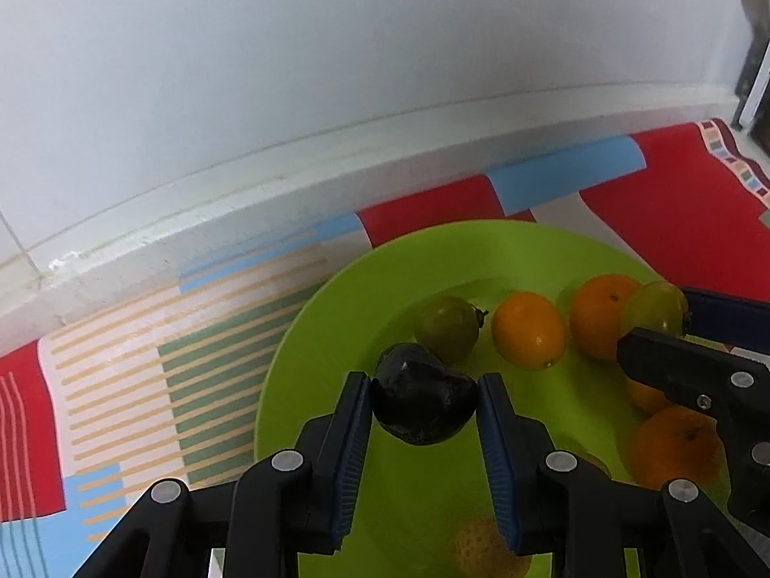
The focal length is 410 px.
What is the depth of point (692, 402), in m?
0.095
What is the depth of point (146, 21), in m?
0.114
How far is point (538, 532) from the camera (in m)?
0.062
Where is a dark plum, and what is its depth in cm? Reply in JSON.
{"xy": [423, 403], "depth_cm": 10.6}
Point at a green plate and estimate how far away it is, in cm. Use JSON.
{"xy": [321, 361], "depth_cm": 16.4}
